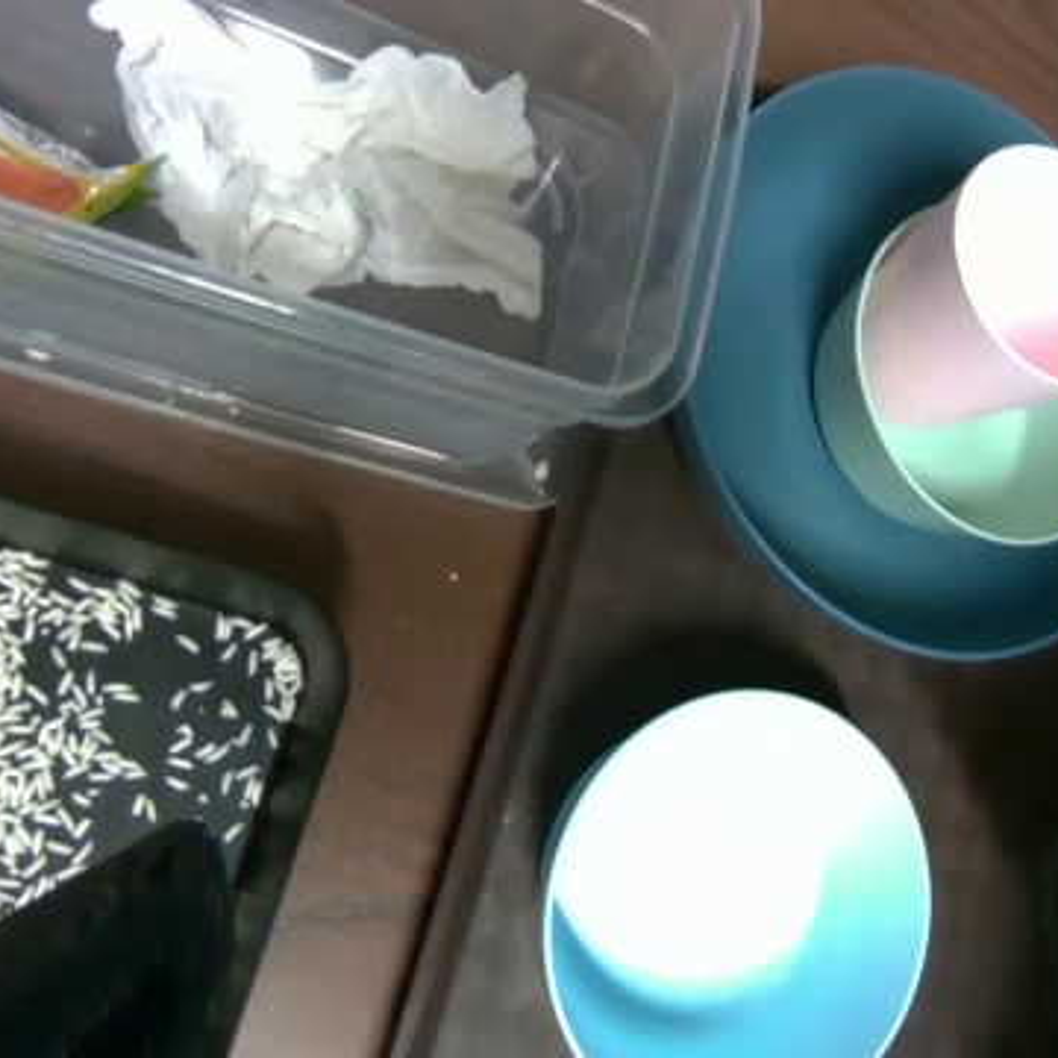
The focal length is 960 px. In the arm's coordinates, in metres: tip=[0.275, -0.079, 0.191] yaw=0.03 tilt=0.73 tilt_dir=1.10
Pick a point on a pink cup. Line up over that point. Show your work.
Pink cup: pixel (1047, 318)
Where the gripper would land: (358, 749)
Gap right in the image ≈ 0.197 m
Gap up in the image ≈ 0.136 m
Image right, in the arm's axes = (cos(yaw), sin(yaw)) = (cos(0.03), sin(0.03)) = (1.000, 0.030)
Image up, in the arm's axes = (-sin(yaw), cos(yaw)) = (-0.030, 1.000)
Move = gap right * image right + gap up * image up = 0.197 * (1.000, 0.030) + 0.136 * (-0.030, 1.000) = (0.193, 0.142) m
Target = tip + move = (0.275, -0.079) + (0.193, 0.142) = (0.468, 0.063) m
Length of the move = sqrt(0.193^2 + 0.142^2) = 0.240 m
Lined up already (within 0.02 m)? 0.240 >= 0.02, so no
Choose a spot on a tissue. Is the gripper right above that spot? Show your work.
Tissue: pixel (336, 180)
Where the gripper would land: (358, 749)
Gap right in the image ≈ -0.018 m
Gap up in the image ≈ 0.158 m
Image right, in the arm's axes = (cos(yaw), sin(yaw)) = (cos(0.03), sin(0.03)) = (1.000, 0.030)
Image up, in the arm's axes = (-sin(yaw), cos(yaw)) = (-0.030, 1.000)
Move = gap right * image right + gap up * image up = -0.018 * (1.000, 0.030) + 0.158 * (-0.030, 1.000) = (-0.023, 0.157) m
Target = tip + move = (0.275, -0.079) + (-0.023, 0.157) = (0.252, 0.078) m
Length of the move = sqrt((-0.023)^2 + 0.157^2) = 0.159 m
Lined up (within 0.02 m)? 0.159 >= 0.02, so no
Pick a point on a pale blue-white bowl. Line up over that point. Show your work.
Pale blue-white bowl: pixel (739, 883)
Where the gripper would land: (358, 749)
Gap right in the image ≈ 0.121 m
Gap up in the image ≈ -0.044 m
Image right, in the arm's axes = (cos(yaw), sin(yaw)) = (cos(0.03), sin(0.03)) = (1.000, 0.030)
Image up, in the arm's axes = (-sin(yaw), cos(yaw)) = (-0.030, 1.000)
Move = gap right * image right + gap up * image up = 0.121 * (1.000, 0.030) + (-0.044) * (-0.030, 1.000) = (0.122, -0.040) m
Target = tip + move = (0.275, -0.079) + (0.122, -0.040) = (0.397, -0.119) m
Length of the move = sqrt(0.122^2 + (-0.040)^2) = 0.128 m
Lined up already (within 0.02 m)? 0.128 >= 0.02, so no
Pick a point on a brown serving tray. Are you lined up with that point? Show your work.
Brown serving tray: pixel (1033, 739)
Where the gripper would land: (358, 749)
Gap right in the image ≈ 0.251 m
Gap up in the image ≈ 0.000 m
Image right, in the arm's axes = (cos(yaw), sin(yaw)) = (cos(0.03), sin(0.03)) = (1.000, 0.030)
Image up, in the arm's axes = (-sin(yaw), cos(yaw)) = (-0.030, 1.000)
Move = gap right * image right + gap up * image up = 0.251 * (1.000, 0.030) + 0.000 * (-0.030, 1.000) = (0.251, 0.008) m
Target = tip + move = (0.275, -0.079) + (0.251, 0.008) = (0.526, -0.071) m
Length of the move = sqrt(0.251^2 + 0.008^2) = 0.251 m
Lined up (within 0.02 m)? 0.251 >= 0.02, so no
